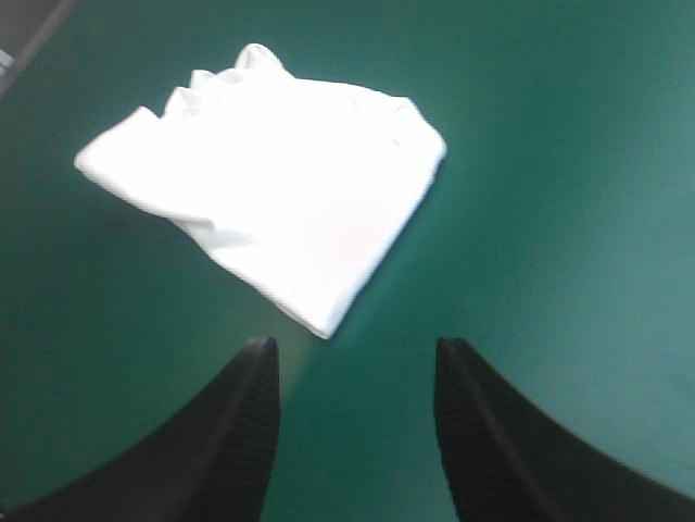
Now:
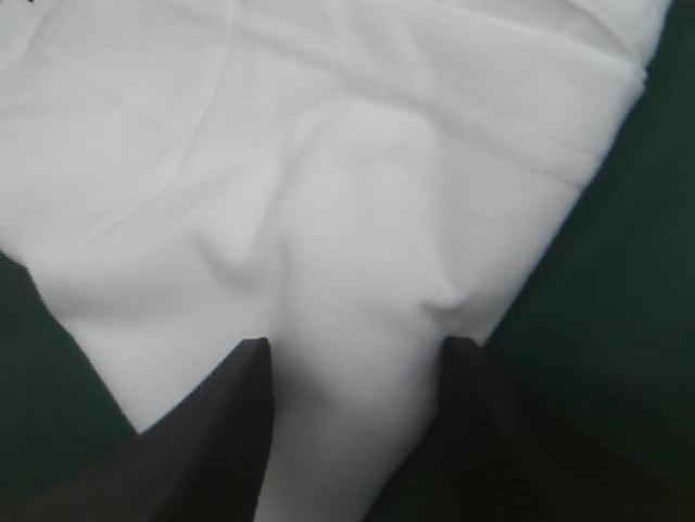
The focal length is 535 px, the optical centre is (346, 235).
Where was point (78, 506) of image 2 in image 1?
on the gripper
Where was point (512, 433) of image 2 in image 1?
on the gripper
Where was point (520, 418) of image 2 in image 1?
on the gripper
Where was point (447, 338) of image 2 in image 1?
on the gripper
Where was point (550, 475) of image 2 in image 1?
on the gripper
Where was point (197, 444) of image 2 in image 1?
on the gripper
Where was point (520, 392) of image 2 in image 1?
on the gripper
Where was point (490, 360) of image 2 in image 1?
on the gripper
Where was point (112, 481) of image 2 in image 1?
on the gripper
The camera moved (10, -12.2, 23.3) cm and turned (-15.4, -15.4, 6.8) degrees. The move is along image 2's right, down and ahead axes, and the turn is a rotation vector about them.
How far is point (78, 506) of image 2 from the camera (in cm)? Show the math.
Match in image 1: it moves with the camera, so can't triangulate
Depth ≈ 6.2 cm
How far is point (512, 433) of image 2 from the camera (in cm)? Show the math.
Match in image 1: it moves with the camera, so can't triangulate
Depth ≈ 8.0 cm
